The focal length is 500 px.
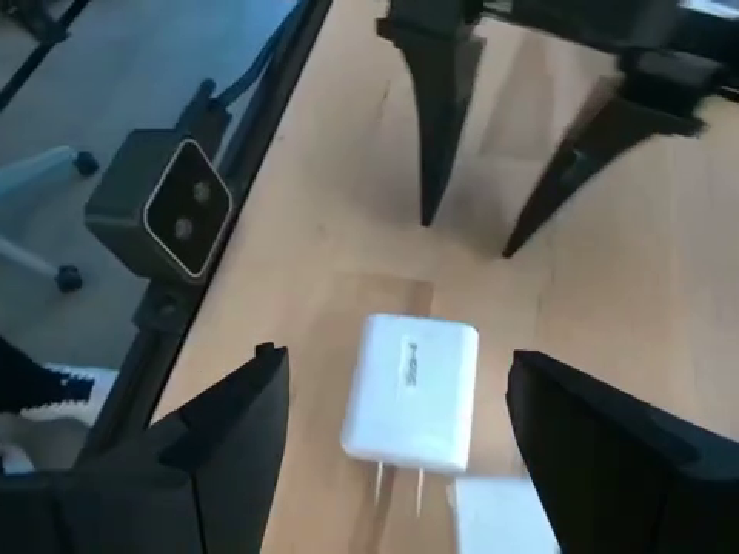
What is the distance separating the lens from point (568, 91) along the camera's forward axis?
241 mm

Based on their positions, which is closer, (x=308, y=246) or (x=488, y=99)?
(x=308, y=246)

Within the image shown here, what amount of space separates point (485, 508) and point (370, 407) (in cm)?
4.4

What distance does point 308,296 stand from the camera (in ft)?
0.66

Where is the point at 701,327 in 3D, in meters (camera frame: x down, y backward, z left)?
(0.018, -0.178, -0.117)

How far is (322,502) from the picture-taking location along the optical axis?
0.16 meters

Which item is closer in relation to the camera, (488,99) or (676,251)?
(676,251)

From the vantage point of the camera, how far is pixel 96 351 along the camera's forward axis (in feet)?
3.63

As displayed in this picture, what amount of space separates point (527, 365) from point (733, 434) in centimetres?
11.3

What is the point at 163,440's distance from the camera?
0.210 ft

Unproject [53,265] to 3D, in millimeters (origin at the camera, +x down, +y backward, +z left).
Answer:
(-29, -1236, 803)

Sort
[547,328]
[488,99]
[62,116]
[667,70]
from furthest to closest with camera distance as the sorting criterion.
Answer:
[62,116], [488,99], [547,328], [667,70]

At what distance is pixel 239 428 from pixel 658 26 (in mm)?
140

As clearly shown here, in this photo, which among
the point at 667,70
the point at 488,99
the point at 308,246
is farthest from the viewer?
the point at 488,99

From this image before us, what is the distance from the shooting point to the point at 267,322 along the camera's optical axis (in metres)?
0.20

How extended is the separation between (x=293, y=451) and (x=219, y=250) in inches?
3.75

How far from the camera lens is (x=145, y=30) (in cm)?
167.6

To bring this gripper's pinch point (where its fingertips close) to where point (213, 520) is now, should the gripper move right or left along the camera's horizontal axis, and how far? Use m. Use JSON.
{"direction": "left", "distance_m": 0.028}

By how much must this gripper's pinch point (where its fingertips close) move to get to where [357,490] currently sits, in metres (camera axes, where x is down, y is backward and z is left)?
(0.051, -0.054, 0.012)

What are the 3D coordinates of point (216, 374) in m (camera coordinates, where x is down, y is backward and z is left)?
(0.037, -0.188, 0.059)

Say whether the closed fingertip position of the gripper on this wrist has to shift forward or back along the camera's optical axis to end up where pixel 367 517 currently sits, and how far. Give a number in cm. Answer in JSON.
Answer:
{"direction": "forward", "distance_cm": 5.0}

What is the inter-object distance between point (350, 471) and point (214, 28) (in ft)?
5.85

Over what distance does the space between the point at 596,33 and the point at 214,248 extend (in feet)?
0.50

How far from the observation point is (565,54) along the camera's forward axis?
9.98 inches

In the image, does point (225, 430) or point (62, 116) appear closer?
point (225, 430)

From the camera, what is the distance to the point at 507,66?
254 mm

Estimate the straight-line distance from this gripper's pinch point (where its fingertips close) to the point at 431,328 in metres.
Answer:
0.05
